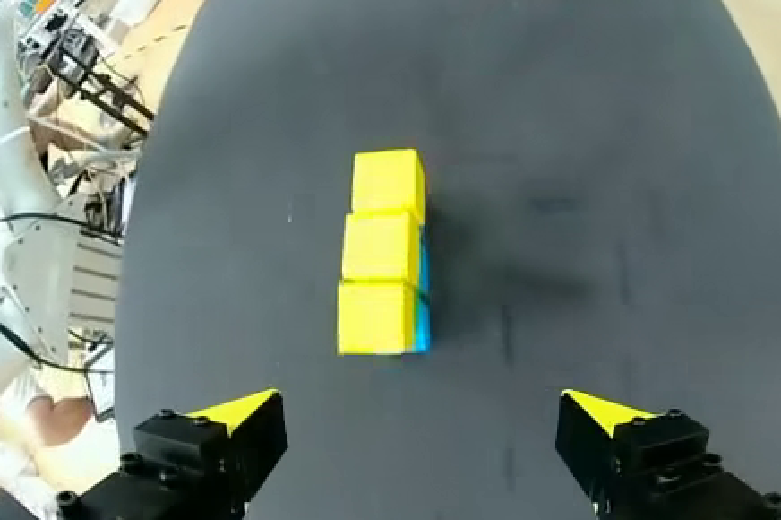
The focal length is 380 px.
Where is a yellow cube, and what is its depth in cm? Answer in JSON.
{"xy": [389, 182], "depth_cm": 17.3}
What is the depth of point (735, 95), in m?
0.241
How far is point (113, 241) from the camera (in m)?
0.505
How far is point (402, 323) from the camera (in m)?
0.161
